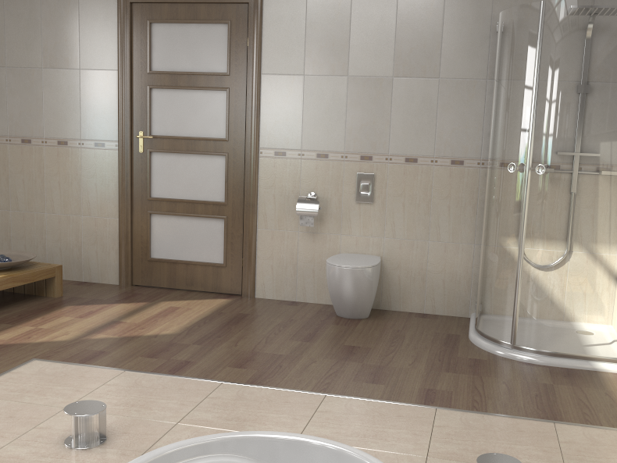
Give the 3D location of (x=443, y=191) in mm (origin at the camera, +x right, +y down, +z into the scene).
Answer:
(895, -264, 4574)

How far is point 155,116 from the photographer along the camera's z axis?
505 centimetres

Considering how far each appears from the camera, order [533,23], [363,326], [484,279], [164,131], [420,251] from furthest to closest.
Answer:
[164,131] → [420,251] → [363,326] → [484,279] → [533,23]

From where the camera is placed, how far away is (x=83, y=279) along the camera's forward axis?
533cm

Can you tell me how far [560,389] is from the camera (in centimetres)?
329

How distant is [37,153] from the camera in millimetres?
5289

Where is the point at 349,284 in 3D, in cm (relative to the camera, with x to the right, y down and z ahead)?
(26, 33, 431)

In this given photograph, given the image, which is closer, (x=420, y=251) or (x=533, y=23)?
(x=533, y=23)

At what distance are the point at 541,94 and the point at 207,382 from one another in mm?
2229

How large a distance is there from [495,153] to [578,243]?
692mm

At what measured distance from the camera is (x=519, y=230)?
372 cm

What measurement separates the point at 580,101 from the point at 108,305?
3.16 metres

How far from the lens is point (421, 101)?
4.54 metres

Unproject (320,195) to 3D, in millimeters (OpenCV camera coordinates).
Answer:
(85, -247, 4786)

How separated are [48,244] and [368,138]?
258 centimetres

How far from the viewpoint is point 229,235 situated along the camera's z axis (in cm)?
500

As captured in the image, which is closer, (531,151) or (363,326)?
(531,151)

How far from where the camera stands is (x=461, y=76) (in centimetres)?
446

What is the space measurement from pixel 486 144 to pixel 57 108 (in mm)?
3111

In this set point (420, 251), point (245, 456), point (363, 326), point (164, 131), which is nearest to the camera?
point (245, 456)

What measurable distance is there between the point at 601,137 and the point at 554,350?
1.15 metres

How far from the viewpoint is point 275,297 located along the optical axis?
4.96m

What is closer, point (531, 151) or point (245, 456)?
point (245, 456)
